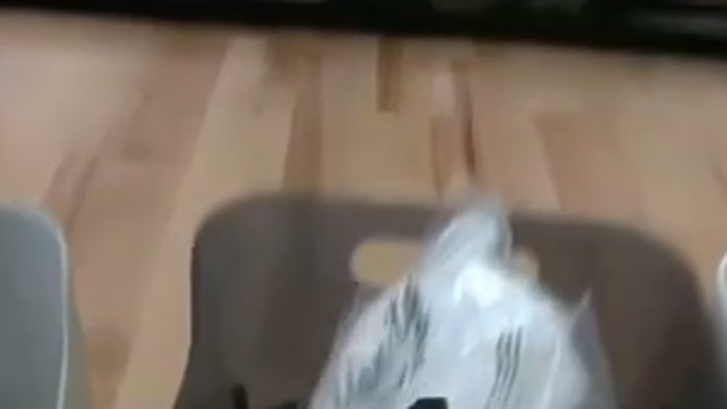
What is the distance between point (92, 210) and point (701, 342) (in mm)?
263

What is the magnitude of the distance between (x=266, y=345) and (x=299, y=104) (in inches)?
8.36

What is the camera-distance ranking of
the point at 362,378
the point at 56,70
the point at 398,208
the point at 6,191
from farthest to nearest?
1. the point at 56,70
2. the point at 6,191
3. the point at 398,208
4. the point at 362,378

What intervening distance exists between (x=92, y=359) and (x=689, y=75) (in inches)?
15.17

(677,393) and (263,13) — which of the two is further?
(263,13)

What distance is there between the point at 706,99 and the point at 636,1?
0.265 feet

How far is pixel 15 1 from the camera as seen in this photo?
506 mm

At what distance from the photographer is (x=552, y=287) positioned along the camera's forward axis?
233 mm

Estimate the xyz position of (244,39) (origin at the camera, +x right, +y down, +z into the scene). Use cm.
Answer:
(-6.7, -9.6, 49.1)

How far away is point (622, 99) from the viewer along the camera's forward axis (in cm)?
45.7

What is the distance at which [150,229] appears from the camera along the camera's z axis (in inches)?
13.67

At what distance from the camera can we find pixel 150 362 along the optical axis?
11.30 inches

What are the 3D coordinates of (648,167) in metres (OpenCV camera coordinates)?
(0.150, -0.020, 0.399)

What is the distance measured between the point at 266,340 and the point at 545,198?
7.09 inches

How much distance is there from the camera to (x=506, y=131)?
0.42 meters

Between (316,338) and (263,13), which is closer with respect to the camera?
(316,338)

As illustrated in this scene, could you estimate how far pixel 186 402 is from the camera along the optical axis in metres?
0.21

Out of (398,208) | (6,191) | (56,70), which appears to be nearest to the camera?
(398,208)

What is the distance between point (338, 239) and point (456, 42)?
29.9 centimetres

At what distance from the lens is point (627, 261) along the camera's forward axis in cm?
22.3

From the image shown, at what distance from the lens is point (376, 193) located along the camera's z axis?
14.68 inches

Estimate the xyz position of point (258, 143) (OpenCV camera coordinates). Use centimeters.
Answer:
(-5.0, -2.9, 40.4)
